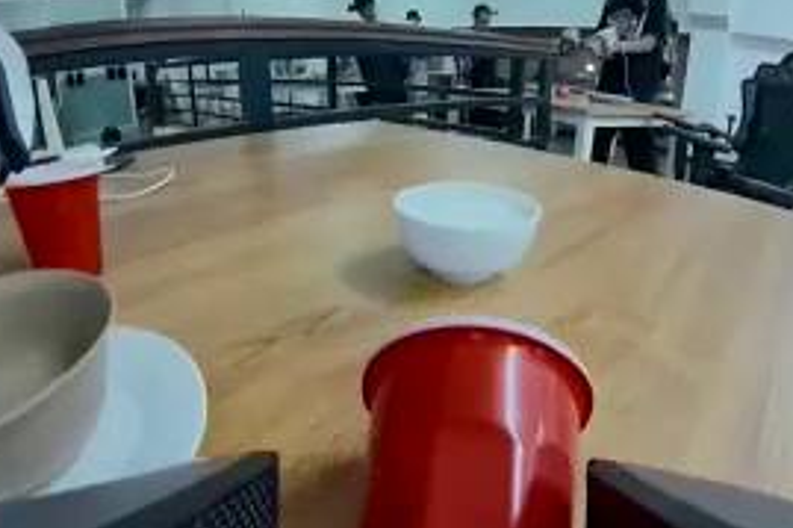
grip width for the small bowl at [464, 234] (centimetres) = 8
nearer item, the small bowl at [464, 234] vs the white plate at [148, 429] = white plate
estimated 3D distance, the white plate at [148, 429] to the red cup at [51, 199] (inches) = 7
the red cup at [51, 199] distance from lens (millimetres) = 226
